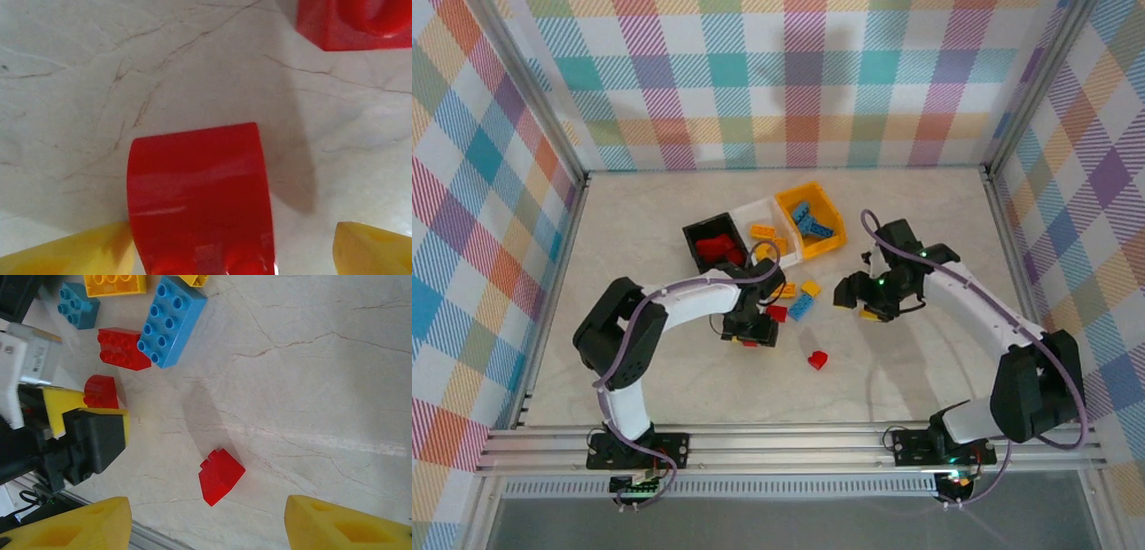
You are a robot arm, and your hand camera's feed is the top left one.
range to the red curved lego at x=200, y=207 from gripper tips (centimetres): 3.2
